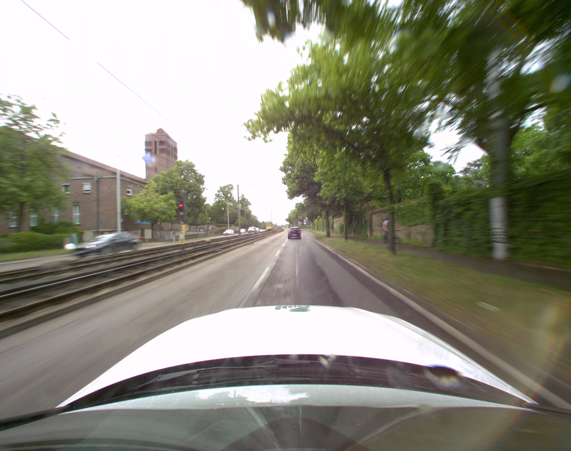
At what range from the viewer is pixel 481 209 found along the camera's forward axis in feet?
25.6

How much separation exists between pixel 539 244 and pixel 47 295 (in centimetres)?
1339

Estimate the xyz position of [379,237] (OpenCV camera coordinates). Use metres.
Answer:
(6.96, 1.00, 16.57)

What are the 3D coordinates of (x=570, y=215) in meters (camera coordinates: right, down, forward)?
(7.22, -0.22, 5.49)

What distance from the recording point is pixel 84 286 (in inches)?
243

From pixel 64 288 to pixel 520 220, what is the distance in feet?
44.8

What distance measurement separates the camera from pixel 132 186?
3464cm

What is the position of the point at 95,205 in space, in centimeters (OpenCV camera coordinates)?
(-2795, -272, 3086)

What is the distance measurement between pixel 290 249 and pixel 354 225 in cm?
1245

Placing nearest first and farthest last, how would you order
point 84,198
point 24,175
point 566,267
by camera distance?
point 566,267, point 24,175, point 84,198

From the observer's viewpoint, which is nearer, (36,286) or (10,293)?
(10,293)

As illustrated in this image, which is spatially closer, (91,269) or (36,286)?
(36,286)

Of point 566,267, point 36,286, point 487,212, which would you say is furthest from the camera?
point 487,212

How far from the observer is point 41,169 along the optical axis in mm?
20751

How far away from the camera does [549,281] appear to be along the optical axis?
4.52 metres

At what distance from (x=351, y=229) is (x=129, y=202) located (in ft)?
99.9

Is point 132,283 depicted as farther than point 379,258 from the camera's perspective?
No

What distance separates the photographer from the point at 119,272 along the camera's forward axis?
7.86 m

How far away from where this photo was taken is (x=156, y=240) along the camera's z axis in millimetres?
30744

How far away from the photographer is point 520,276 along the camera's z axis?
477 cm

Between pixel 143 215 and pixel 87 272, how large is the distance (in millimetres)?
26722

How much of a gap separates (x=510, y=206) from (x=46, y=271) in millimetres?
17010

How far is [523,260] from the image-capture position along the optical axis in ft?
20.9
